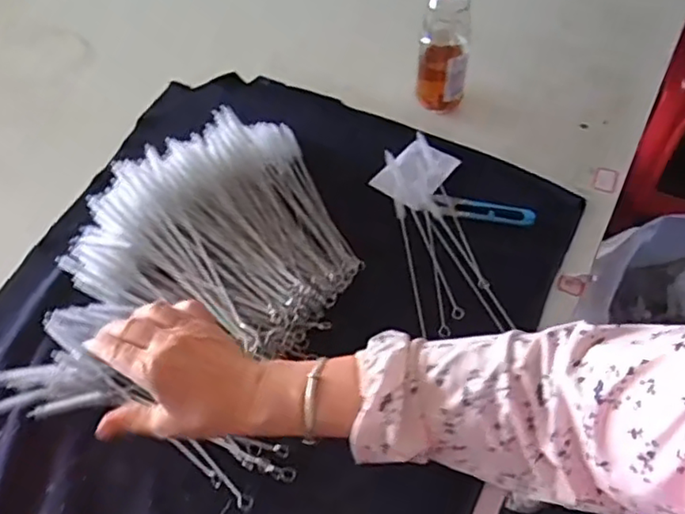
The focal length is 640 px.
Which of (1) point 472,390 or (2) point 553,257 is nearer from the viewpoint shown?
(1) point 472,390

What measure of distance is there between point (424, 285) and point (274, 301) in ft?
0.476

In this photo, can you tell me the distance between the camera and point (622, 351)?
0.358m

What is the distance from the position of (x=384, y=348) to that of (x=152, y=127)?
45.2cm

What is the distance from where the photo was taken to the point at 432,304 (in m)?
0.592

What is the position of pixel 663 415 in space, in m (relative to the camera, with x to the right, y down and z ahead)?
(0.160, 0.079, 0.314)

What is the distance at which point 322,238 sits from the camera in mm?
630

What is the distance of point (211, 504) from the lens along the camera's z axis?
489 mm

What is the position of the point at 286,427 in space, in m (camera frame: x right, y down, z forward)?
(-0.038, 0.116, 0.449)

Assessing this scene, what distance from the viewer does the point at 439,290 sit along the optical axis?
60.3 centimetres

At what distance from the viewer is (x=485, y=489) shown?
468 millimetres

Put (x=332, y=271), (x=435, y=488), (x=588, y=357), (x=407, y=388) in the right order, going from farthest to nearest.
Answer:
(x=332, y=271)
(x=435, y=488)
(x=407, y=388)
(x=588, y=357)

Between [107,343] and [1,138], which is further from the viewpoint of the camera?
[1,138]

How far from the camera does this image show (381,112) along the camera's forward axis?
2.450 ft

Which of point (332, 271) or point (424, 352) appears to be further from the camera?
point (332, 271)

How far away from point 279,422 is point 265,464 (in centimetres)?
7.3

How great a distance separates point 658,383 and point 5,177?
68.7 centimetres

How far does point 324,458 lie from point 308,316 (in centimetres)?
12.0

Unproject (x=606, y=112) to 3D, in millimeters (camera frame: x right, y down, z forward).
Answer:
(320, -174, 742)

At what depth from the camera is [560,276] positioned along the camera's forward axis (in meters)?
0.603

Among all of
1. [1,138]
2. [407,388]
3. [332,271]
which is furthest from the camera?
[1,138]

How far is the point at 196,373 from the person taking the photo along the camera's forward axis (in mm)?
460

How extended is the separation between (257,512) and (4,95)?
2.033 ft
